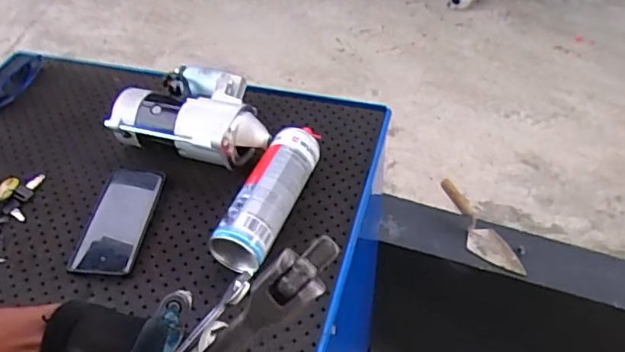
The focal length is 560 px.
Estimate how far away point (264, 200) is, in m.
0.666
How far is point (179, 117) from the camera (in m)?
0.739
